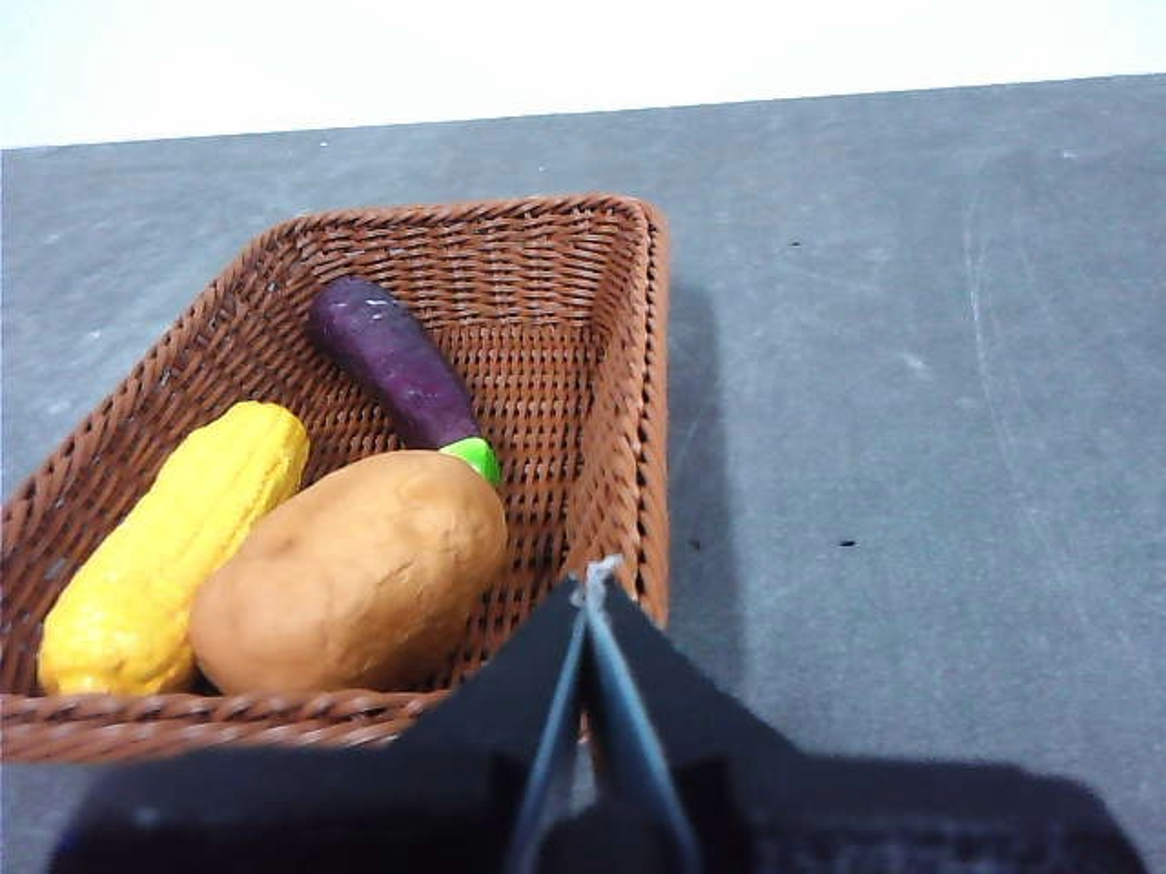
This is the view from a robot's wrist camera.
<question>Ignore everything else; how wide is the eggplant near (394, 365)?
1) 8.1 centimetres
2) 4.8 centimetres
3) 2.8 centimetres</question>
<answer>3)</answer>
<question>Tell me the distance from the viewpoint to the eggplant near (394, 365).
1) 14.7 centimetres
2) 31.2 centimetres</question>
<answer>2)</answer>
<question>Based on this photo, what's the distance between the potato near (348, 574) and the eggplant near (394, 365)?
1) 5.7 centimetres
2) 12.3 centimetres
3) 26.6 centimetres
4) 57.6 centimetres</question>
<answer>2)</answer>
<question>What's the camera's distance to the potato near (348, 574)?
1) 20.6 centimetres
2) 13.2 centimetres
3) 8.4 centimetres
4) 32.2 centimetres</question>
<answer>1)</answer>
